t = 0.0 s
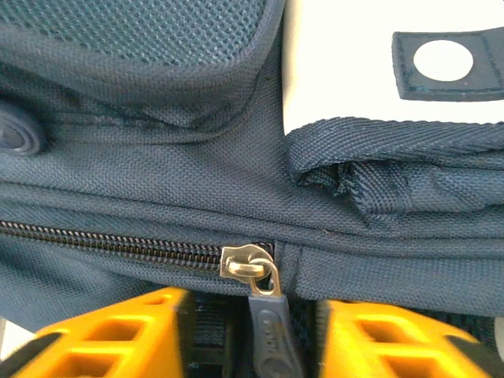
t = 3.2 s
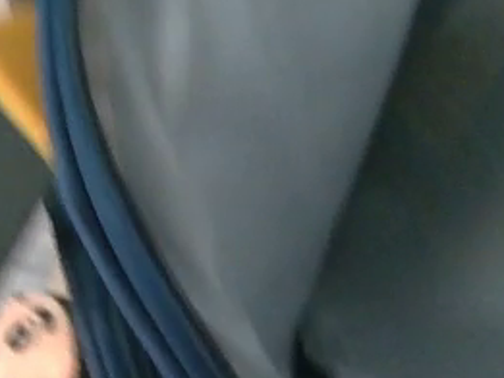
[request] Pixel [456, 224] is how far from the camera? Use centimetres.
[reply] 29.9 cm.
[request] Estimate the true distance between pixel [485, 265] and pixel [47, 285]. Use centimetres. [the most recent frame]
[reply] 61.9 cm.
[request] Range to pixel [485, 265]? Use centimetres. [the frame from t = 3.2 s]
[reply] 28.6 cm.
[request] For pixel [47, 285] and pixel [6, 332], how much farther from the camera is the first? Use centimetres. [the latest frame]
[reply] 22.5 cm.
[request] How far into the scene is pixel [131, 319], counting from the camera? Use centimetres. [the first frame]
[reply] 7.0 cm.
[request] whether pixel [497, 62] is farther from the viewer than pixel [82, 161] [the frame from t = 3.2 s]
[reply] Yes.
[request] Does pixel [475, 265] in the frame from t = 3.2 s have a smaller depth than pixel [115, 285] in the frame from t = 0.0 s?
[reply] No.
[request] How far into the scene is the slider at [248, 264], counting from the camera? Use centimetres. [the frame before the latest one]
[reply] 7.2 cm.
